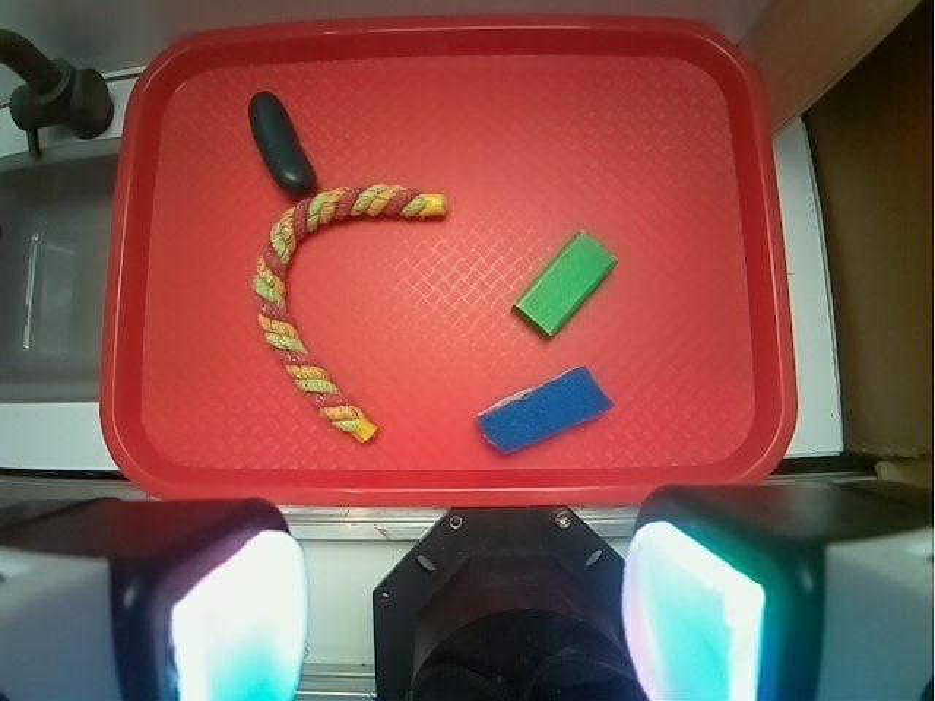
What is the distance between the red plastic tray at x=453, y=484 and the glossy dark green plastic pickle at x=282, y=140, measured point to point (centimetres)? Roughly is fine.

About 23 centimetres

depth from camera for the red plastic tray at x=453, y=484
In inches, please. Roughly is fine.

About 11 inches

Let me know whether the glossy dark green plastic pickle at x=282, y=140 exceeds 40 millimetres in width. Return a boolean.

False

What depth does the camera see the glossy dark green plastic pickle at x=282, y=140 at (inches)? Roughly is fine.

About 12 inches

